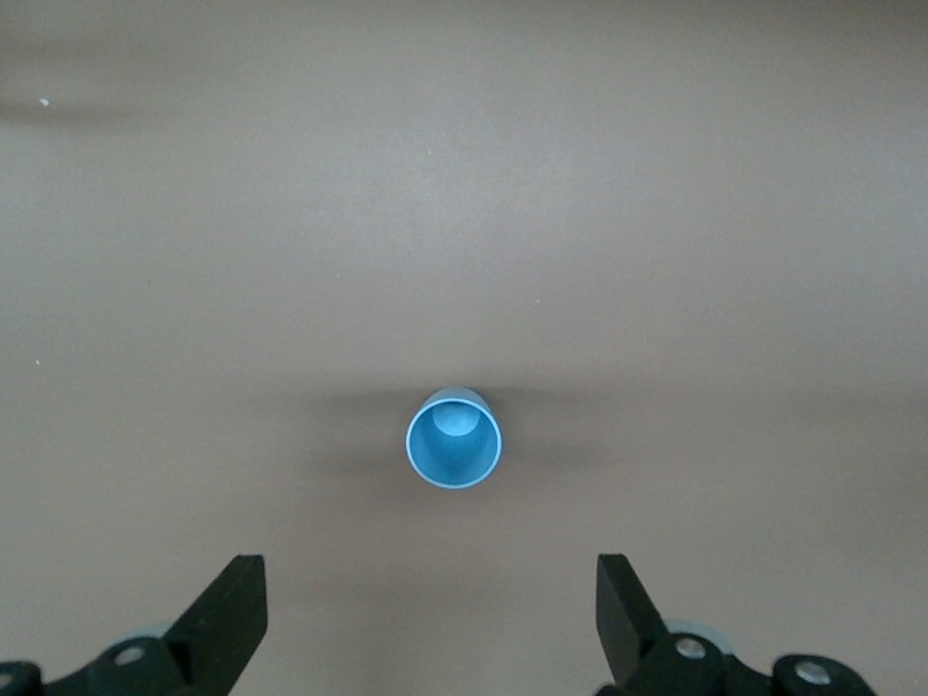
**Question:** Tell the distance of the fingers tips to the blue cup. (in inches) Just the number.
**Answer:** 15.9

